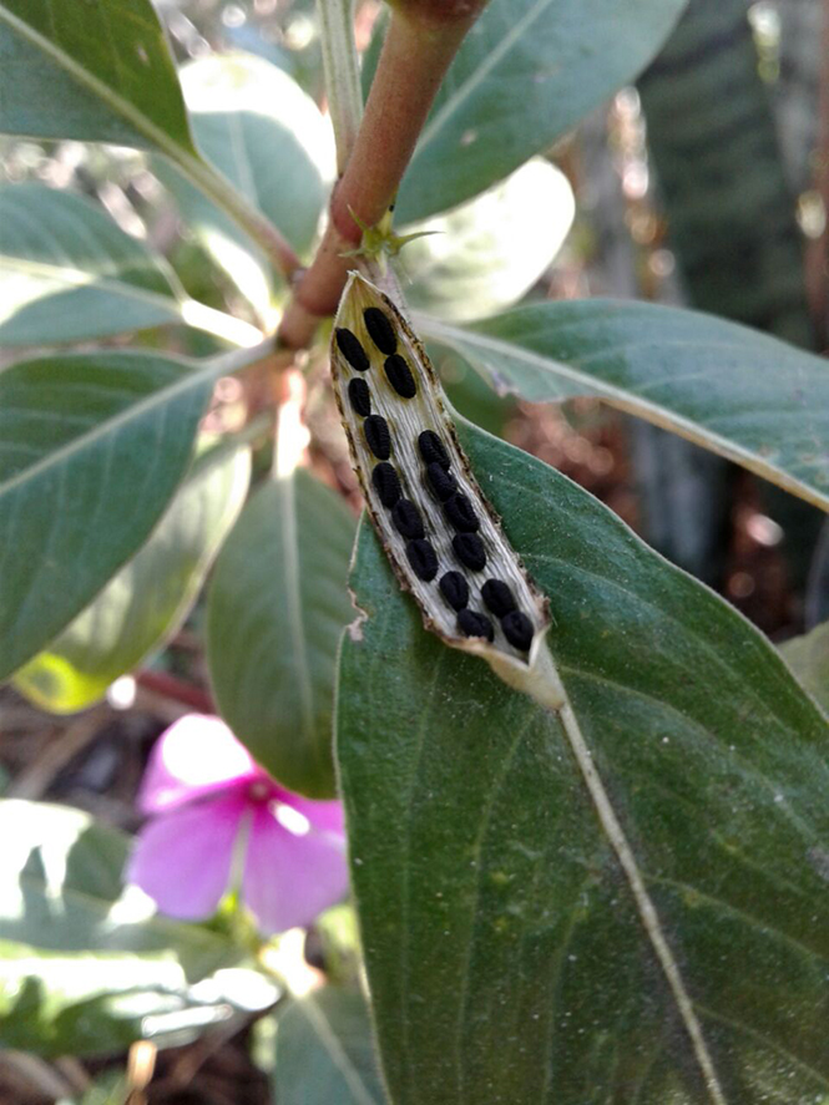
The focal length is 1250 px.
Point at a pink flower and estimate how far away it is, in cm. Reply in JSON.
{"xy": [232, 834], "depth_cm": 18.9}
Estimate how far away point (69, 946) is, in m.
0.187
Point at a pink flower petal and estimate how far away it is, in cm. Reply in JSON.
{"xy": [187, 856], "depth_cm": 18.7}
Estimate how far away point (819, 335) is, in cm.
25.1
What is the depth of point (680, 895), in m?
0.115
